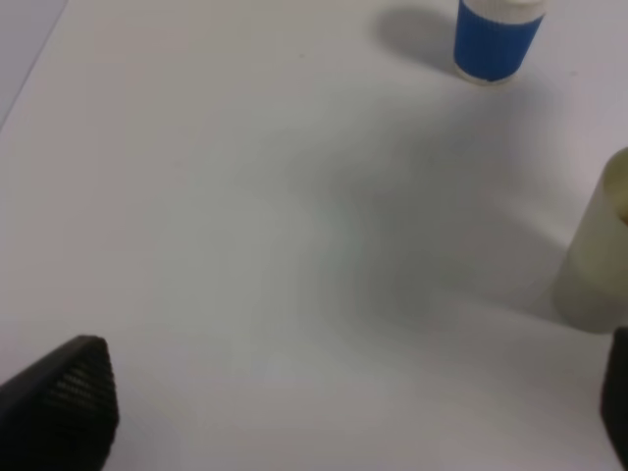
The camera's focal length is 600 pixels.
**Question:** depth of the point at (209, 208)
**Answer:** About 41.3 cm

**Question:** Can you measure the point at (363, 378) to the point at (73, 86)?
**Answer:** About 34.5 cm

**Question:** Depth-wise, which is further back, the point at (624, 92) or the point at (311, 331)?
**Answer:** The point at (624, 92)

**Question:** Pick the farther one: the point at (61, 130) or the point at (363, 378).
**Answer:** The point at (61, 130)

**Question:** Guess how far the point at (73, 86) is from the lens.
**Answer:** About 49.8 cm

**Question:** What's the distance from my viewpoint to the point at (112, 128)?
**Answer:** About 46.5 cm

**Question:** Between the point at (209, 208) and the point at (112, 128), how far is it?
**Answer:** About 11.8 cm

